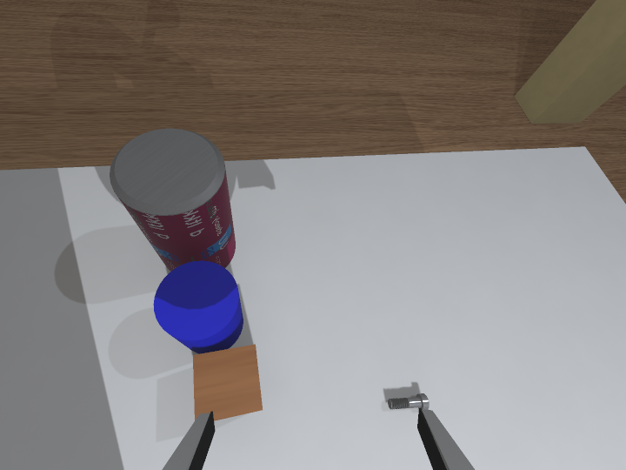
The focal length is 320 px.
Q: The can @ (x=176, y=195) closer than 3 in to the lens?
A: nope
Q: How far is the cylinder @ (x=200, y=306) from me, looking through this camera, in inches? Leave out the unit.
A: 7.9
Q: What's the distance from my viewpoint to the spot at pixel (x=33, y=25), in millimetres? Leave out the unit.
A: 1591
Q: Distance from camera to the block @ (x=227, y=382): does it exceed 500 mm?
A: nope
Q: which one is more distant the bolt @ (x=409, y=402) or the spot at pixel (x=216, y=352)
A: bolt @ (x=409, y=402)
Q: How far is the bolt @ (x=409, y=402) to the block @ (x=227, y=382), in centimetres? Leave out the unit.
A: 14.9
